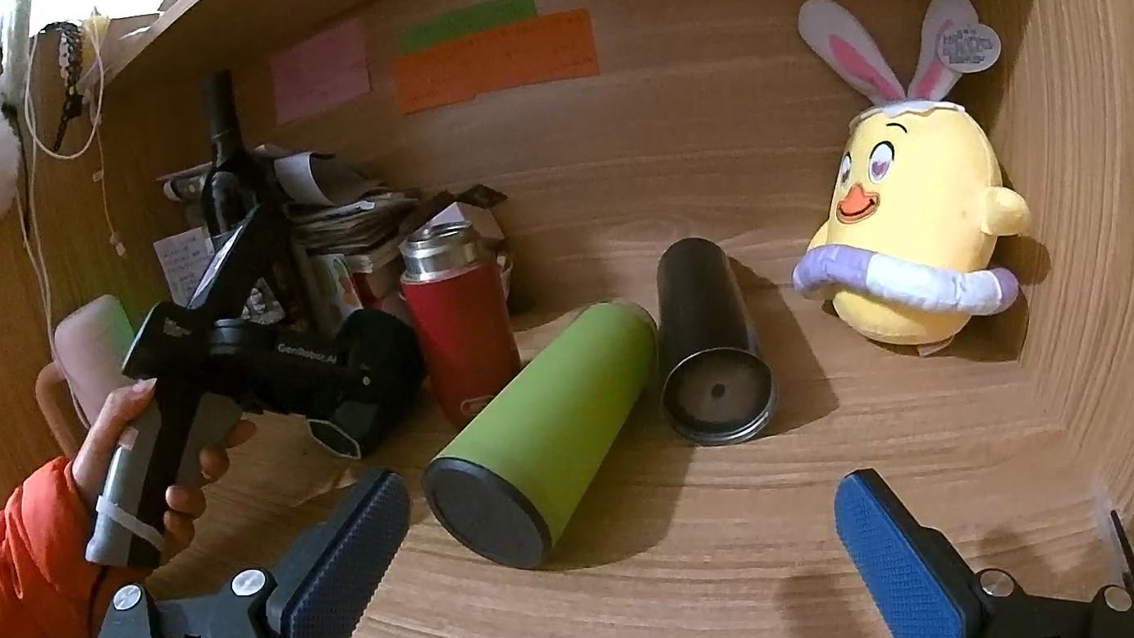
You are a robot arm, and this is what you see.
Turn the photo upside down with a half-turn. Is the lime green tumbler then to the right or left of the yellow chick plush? right
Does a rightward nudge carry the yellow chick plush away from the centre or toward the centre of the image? away from the centre
